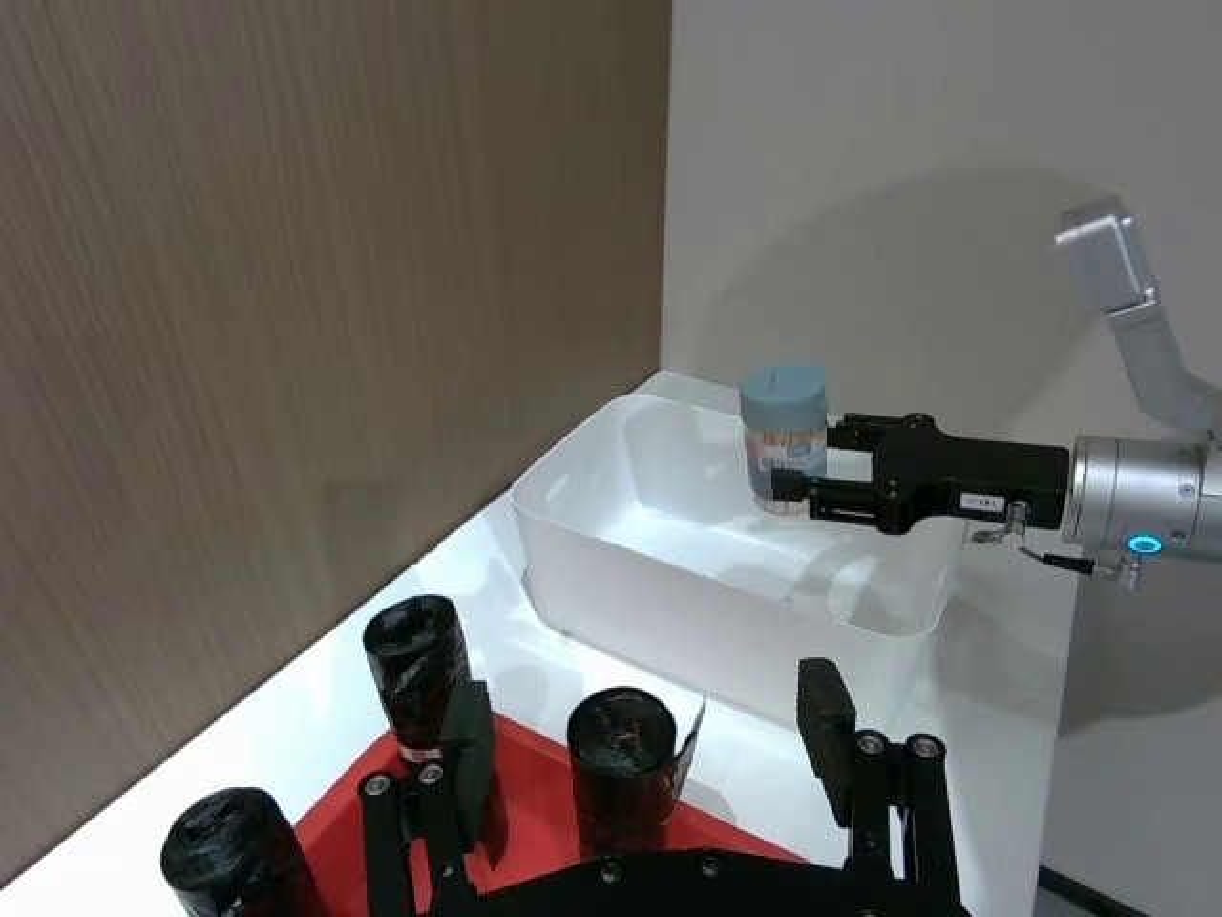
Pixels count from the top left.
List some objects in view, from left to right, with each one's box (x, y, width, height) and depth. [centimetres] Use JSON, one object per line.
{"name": "black cylindrical roll", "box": [160, 787, 167, 130], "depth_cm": 27.8}
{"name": "red tray", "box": [296, 716, 504, 201], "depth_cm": 42.4}
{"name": "black cylindrical roll", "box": [363, 594, 107, 170], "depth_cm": 35.2}
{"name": "white plastic bin", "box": [512, 395, 452, 333], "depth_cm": 67.0}
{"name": "black cylindrical roll", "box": [567, 688, 109, 170], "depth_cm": 30.9}

